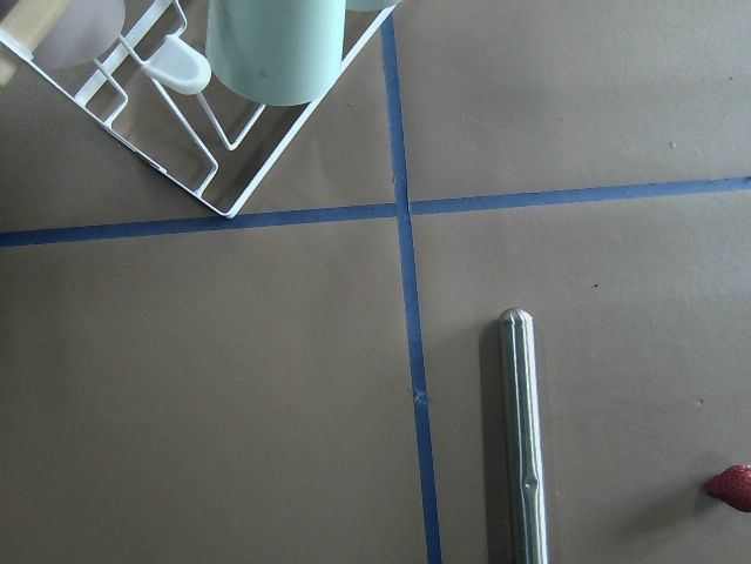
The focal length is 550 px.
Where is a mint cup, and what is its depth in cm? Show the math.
Pixel: (272, 49)
Endpoints: (207, 52), (342, 52)
Apparent span = 342 - 207 = 135 px
Actual span ≈ 7.1 cm
Depth = focal length × actual span / apparent span = 550 × 7.1 / 135 = 28.9 cm
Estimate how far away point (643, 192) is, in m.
0.402
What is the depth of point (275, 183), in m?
0.385
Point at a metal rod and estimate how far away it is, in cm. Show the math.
Pixel: (518, 331)
Endpoints: (507, 437), (540, 435)
Apparent span = √((540 - 507)² + (437 - 435)²) = 33 px
Actual span ≈ 2.2 cm
Depth = focal length × actual span / apparent span = 550 × 2.2 / 33 = 36.7 cm
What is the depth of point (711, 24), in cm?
41.2
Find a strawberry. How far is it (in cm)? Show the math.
Pixel: (729, 487)
Endpoints: (728, 468), (728, 504)
Apparent span = 504 - 468 = 36 px
Actual span ≈ 2.5 cm
Depth = focal length × actual span / apparent span = 550 × 2.5 / 36 = 38.2 cm
